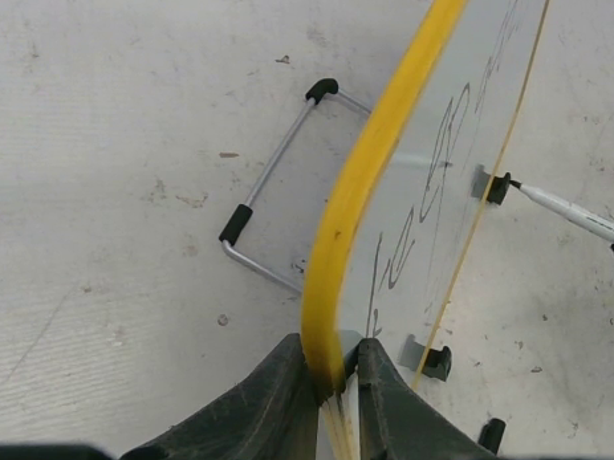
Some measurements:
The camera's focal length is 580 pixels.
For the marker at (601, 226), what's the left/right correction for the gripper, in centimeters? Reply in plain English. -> Measured left/right from the fingertips, the marker at (601, 226) sits 14.1 cm right.
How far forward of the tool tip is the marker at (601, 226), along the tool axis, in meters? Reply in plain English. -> Counting only the direction the gripper points, the marker at (601, 226) is ahead of the jaw tips by 0.146 m.
